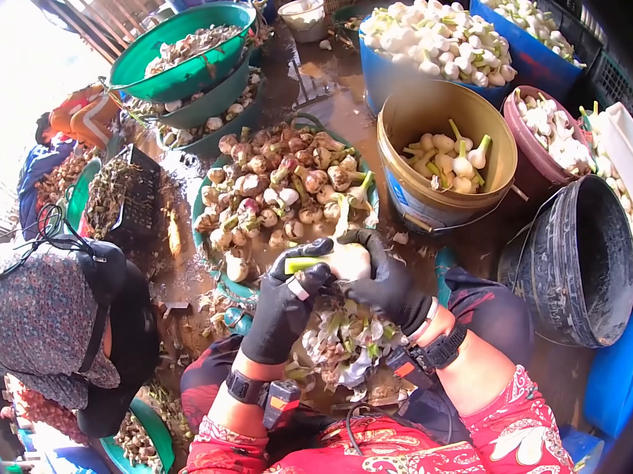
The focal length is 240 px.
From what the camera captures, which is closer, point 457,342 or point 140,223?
point 457,342

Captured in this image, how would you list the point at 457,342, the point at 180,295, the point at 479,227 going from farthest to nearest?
the point at 180,295 > the point at 479,227 > the point at 457,342

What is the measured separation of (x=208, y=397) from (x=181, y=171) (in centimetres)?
100.3

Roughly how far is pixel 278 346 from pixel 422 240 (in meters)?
0.580

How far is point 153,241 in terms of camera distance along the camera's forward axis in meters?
0.886

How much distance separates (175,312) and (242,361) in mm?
685

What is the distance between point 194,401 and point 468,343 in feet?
1.217

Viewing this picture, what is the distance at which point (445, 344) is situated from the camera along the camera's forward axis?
0.224 metres

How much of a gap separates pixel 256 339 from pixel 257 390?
0.217ft

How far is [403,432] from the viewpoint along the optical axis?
10.01 inches

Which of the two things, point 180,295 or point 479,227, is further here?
point 180,295

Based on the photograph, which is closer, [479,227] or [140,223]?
[479,227]

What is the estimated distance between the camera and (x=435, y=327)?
0.777ft

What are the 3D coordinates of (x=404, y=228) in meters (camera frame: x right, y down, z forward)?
(0.266, -0.027, 0.708)

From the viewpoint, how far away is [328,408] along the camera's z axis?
606 millimetres

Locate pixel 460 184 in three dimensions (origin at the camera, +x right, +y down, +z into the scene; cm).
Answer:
(35.9, -13.3, 52.2)

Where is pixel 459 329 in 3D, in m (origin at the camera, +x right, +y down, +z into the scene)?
(0.167, 0.103, 0.231)

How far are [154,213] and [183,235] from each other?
230 millimetres

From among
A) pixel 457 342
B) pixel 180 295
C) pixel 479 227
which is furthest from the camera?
pixel 180 295

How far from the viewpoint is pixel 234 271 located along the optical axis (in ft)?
1.923

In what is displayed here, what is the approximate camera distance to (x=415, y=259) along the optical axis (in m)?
0.681

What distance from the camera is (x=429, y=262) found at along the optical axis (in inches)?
26.36

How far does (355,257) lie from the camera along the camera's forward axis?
10.95 inches
